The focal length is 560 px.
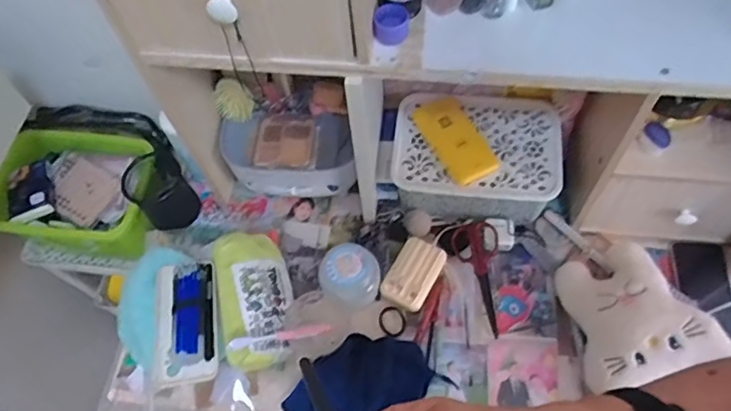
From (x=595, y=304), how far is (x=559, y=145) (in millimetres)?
210

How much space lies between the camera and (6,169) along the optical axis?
0.876 meters

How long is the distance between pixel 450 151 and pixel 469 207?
84 millimetres

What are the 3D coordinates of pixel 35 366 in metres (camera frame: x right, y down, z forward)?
(-0.611, 0.297, 1.045)

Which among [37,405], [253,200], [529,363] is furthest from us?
[37,405]

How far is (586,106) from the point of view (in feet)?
2.418

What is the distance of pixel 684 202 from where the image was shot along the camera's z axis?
692mm

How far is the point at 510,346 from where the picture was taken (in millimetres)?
730

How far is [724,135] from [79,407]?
1237 millimetres

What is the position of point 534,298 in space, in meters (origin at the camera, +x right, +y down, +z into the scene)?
(0.225, 0.124, 0.751)

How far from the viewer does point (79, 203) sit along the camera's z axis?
0.862 meters

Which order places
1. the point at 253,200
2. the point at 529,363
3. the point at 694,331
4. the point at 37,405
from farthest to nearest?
the point at 37,405, the point at 253,200, the point at 529,363, the point at 694,331

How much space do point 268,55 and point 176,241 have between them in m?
0.378

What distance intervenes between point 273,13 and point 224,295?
1.186 feet

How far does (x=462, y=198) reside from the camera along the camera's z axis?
2.460 feet

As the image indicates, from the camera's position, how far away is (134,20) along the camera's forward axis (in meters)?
0.557

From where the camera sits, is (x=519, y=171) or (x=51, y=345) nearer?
(x=519, y=171)

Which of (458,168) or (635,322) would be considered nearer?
(635,322)

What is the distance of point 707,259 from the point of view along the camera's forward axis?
0.751 metres

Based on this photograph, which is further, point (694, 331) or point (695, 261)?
point (695, 261)

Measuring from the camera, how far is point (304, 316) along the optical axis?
28.67 inches

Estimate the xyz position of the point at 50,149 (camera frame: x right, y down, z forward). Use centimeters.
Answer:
(-51.0, -9.0, 91.3)

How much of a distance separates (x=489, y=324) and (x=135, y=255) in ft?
1.790
